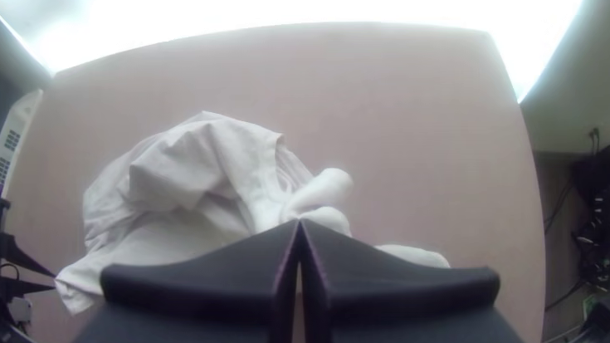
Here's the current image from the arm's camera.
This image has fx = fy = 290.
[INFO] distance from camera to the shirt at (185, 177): 30.3 centimeters
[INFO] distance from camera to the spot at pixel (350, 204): 34.3 centimeters
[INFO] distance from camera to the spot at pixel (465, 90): 37.5 centimeters
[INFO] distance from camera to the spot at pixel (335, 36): 45.4 centimeters
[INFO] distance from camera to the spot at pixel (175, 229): 36.1 centimeters
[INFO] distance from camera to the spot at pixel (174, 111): 44.8 centimeters
